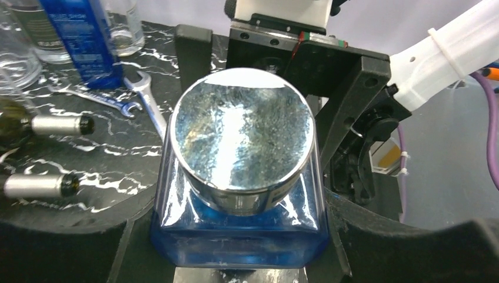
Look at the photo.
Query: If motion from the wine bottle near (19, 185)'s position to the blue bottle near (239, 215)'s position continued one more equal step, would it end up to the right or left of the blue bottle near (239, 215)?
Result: right
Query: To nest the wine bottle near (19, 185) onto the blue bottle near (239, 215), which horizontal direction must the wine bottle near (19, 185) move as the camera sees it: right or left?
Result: right
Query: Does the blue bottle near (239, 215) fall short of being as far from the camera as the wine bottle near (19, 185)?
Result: yes
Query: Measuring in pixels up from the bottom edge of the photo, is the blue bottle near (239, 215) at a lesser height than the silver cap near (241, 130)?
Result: yes
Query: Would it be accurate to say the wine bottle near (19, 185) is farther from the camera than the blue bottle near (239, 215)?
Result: yes
